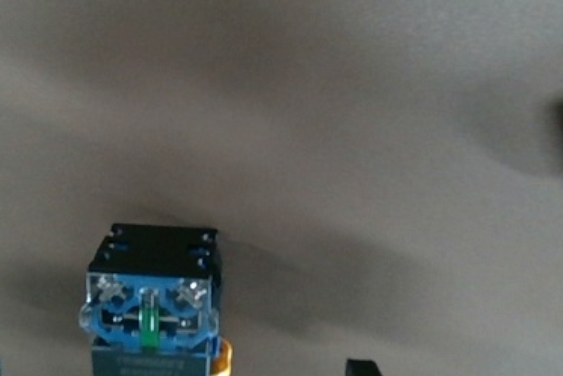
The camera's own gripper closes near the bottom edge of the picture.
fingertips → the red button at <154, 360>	12 mm
